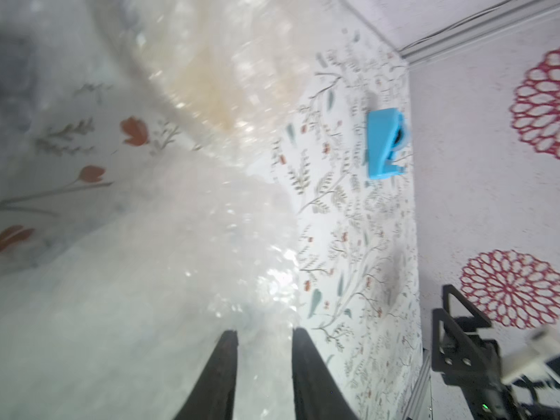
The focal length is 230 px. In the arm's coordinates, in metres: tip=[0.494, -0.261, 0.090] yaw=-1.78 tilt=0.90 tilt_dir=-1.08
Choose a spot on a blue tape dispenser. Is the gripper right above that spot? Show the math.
Blue tape dispenser: pixel (385, 144)
Spot straight below the gripper: (196, 299)
Offset right in the image ≈ 0.276 m
Offset up in the image ≈ 0.151 m
Image right, in the arm's axes = (cos(yaw), sin(yaw)) = (cos(-1.78), sin(-1.78)) = (-0.208, -0.978)
Image up, in the arm's axes = (-sin(yaw), cos(yaw)) = (0.978, -0.208)
Move = offset right · image right + offset up · image up = 0.276 · (-0.208, -0.978) + 0.151 · (0.978, -0.208) = (0.090, -0.301) m
Target = tip + move = (0.494, -0.261) + (0.090, -0.301) = (0.584, -0.562) m
Distance to move = √(0.090² + (-0.301)²) = 0.314 m
Lined up (within 0.02 m)? 0.314 ≥ 0.02, so no
